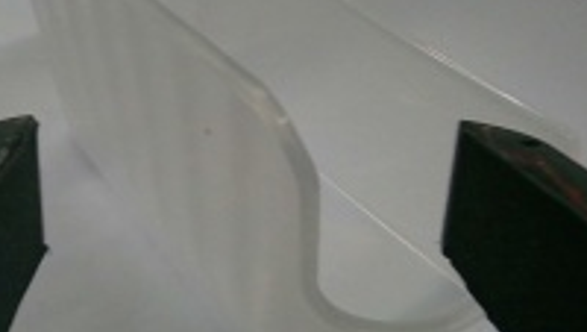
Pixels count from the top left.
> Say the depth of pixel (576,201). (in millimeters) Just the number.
83
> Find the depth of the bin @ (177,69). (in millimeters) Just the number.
109
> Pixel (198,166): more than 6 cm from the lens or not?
Yes
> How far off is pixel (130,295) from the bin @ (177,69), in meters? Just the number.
0.077
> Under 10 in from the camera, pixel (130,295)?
Yes
